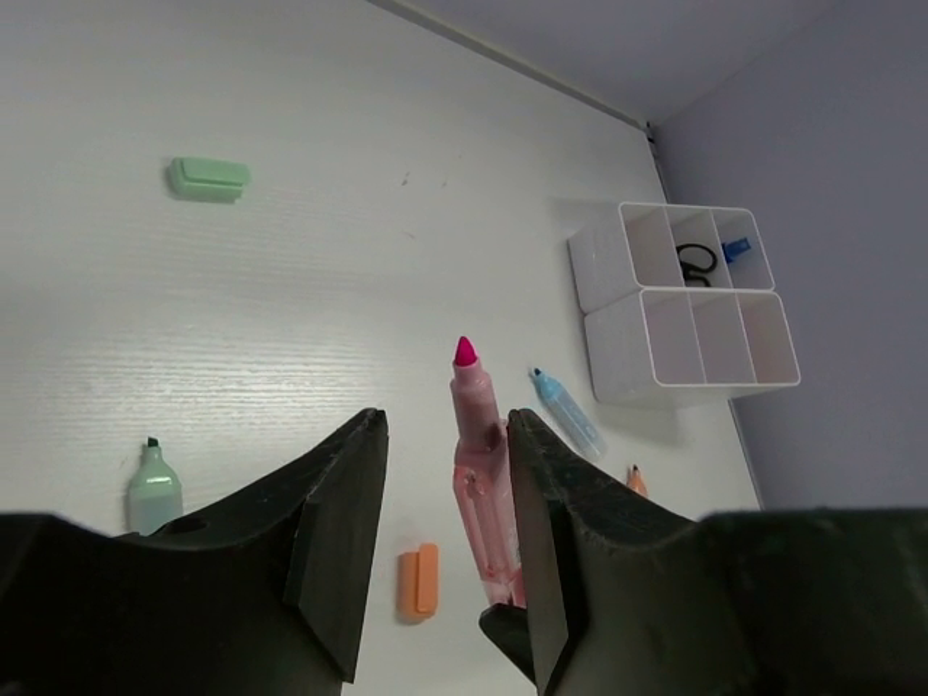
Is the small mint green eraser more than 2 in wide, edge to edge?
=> nope
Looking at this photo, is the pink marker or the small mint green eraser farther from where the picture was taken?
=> the small mint green eraser
